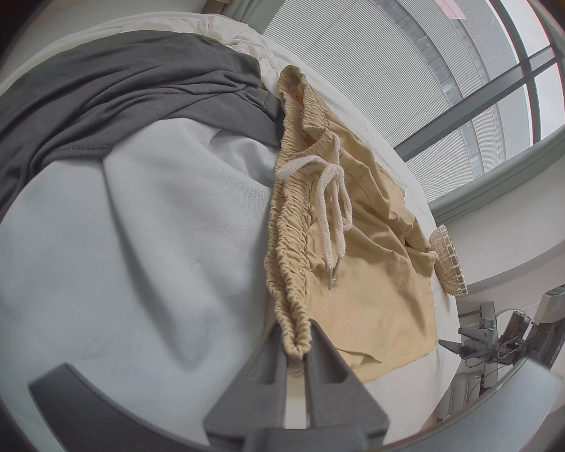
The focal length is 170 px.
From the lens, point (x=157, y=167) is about 69mm away.
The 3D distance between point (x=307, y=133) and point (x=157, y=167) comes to 132mm.
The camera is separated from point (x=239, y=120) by 119mm.
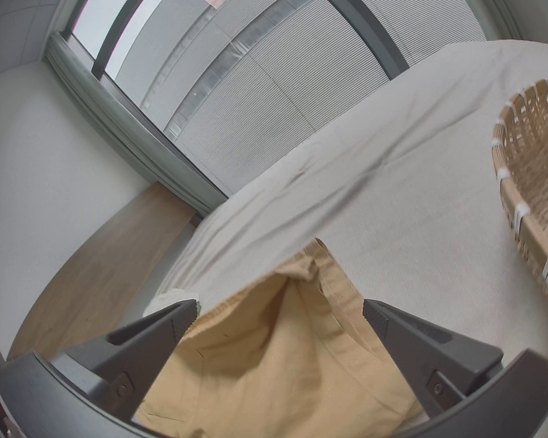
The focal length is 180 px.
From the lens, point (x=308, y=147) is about 723mm away.
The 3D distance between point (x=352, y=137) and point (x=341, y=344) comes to 502mm.
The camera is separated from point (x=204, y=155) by 1175mm.
